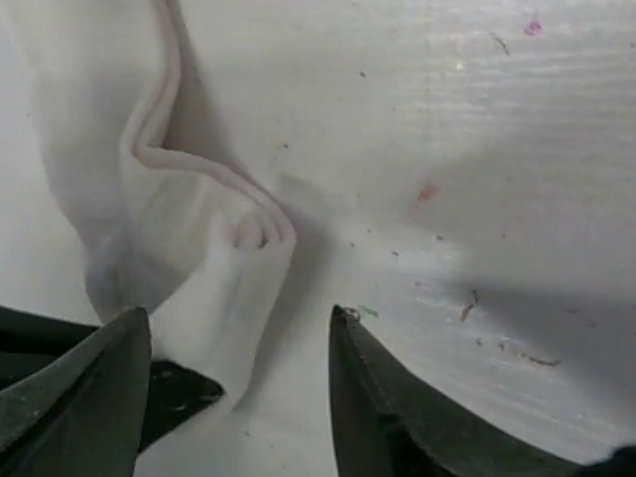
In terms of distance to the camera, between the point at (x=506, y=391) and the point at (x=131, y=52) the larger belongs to the point at (x=131, y=52).
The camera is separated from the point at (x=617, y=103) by 126 millimetres.
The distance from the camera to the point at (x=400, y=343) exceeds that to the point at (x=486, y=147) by 31 millimetres.
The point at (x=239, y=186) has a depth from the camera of 197 millimetres.
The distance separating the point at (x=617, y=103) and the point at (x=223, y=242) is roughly 97 millimetres.
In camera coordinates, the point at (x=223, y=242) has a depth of 179 millimetres.
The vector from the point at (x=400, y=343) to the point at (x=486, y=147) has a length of 56 millimetres.
